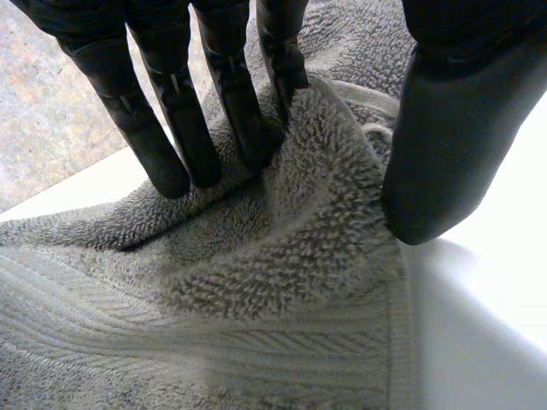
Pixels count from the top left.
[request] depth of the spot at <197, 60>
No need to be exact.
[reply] 60 centimeters.
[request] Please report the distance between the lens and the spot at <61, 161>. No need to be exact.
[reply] 58 centimeters.
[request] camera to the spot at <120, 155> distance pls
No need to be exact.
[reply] 57 centimeters.
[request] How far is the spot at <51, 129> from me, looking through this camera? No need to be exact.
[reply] 56 centimeters.
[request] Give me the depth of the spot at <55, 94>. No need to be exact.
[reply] 55 centimeters.
